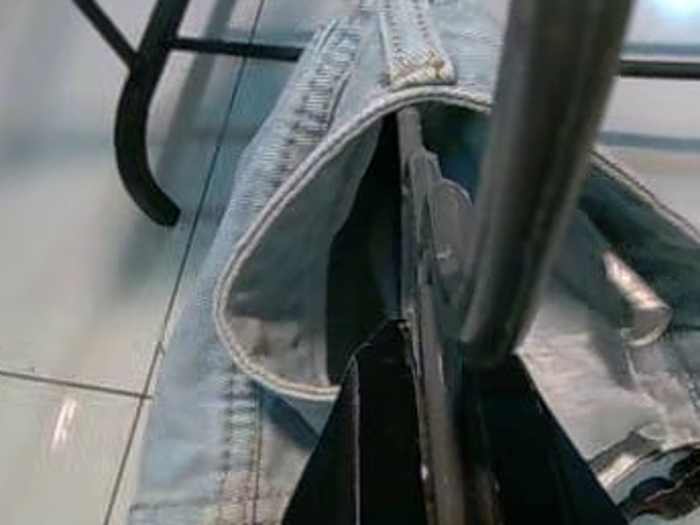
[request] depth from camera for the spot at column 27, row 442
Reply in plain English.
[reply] Around 84.7 cm.
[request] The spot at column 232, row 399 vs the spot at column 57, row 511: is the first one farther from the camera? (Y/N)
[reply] N
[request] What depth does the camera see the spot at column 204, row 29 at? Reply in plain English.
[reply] The camera is 99.3 cm from the spot at column 204, row 29.
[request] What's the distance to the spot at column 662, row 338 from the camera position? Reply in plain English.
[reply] The spot at column 662, row 338 sits about 13.1 cm away.
